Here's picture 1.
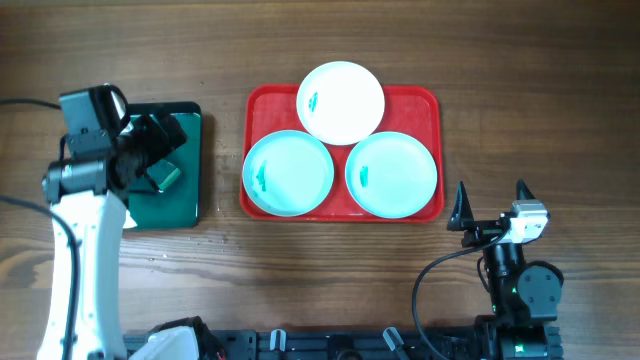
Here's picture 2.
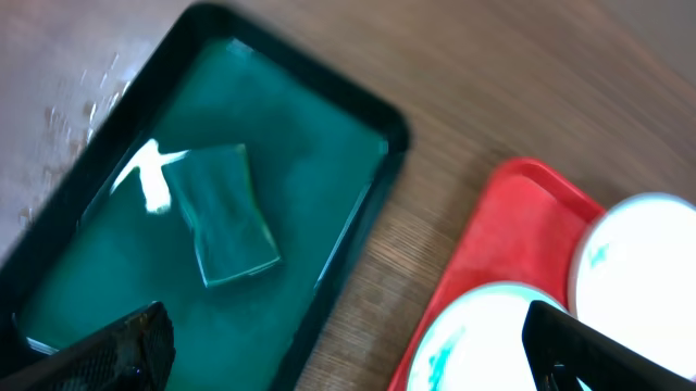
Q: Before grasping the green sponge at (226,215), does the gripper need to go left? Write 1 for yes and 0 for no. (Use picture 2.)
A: 1
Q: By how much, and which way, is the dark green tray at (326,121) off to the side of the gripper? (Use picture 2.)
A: Looks like 0.019m to the left.
